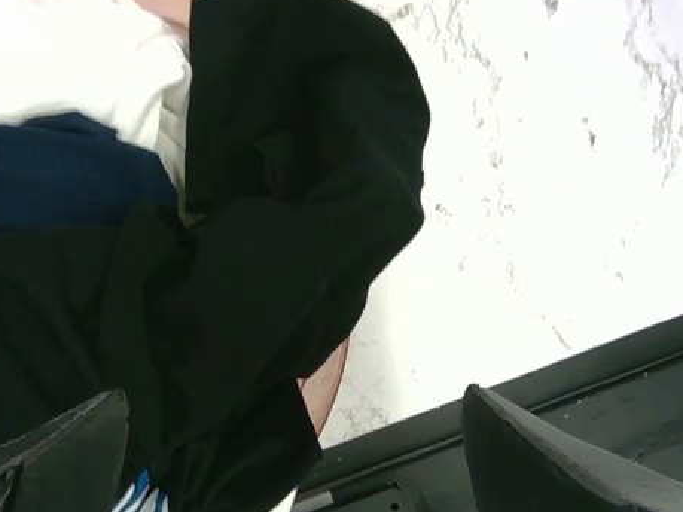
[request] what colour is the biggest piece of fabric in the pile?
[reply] black
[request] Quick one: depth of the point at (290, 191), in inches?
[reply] It's roughly 10.6 inches from the lens.
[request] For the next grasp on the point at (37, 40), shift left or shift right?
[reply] Easy: left.
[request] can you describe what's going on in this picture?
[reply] a pile of rumpled fabric, mostly black with some navy and white pieces, lies on the left side of a white, marbled-looking surface. two dark gripper fingers reach in from the bottom corners, and a dark grey-green strip runs across the lower right.
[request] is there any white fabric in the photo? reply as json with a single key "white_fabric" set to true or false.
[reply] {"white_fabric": true}
